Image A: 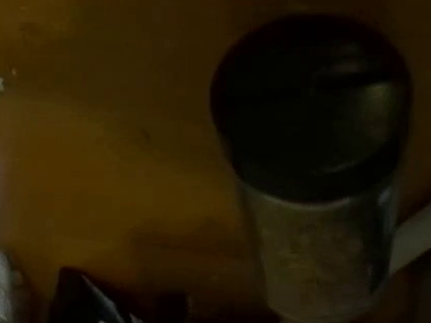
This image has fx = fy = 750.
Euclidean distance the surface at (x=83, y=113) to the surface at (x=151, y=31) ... 1.6 inches
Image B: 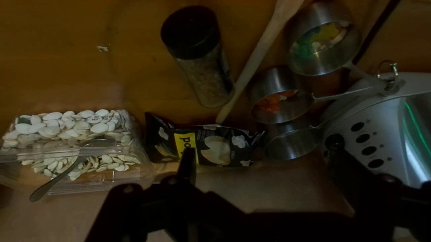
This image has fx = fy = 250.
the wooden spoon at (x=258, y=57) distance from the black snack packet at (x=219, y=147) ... 5.7 inches
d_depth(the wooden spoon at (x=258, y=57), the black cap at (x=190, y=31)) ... 2.2 inches
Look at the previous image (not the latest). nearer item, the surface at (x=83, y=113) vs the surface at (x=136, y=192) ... the surface at (x=83, y=113)
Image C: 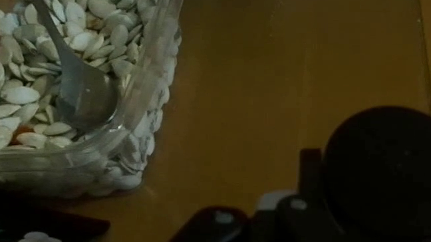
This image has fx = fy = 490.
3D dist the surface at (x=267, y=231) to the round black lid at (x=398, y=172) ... 1.6 inches
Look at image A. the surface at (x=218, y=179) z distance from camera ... 9.4 inches
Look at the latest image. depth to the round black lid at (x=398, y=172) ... 5.1 inches
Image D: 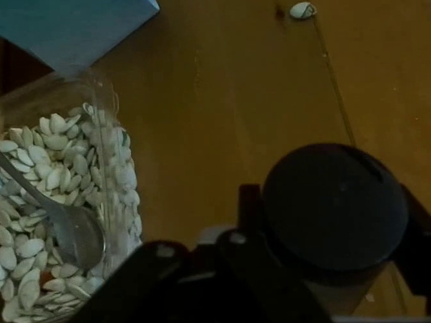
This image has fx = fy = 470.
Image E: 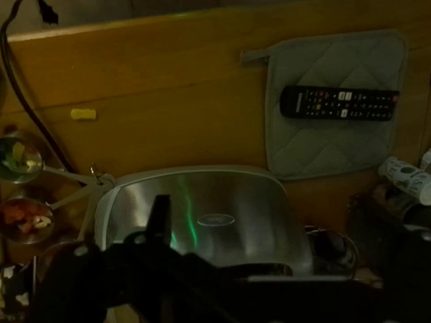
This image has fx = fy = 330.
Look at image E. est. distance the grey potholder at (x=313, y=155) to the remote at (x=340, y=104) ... 3.5 inches
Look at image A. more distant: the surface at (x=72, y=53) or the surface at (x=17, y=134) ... the surface at (x=17, y=134)
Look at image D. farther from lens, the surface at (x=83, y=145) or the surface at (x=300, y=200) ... the surface at (x=83, y=145)
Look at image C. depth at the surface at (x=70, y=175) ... 10.8 inches
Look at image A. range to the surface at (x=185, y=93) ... 8.1 inches
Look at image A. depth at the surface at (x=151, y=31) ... 7.3 inches
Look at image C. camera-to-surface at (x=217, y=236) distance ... 4.4 inches
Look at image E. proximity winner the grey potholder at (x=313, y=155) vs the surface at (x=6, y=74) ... the surface at (x=6, y=74)
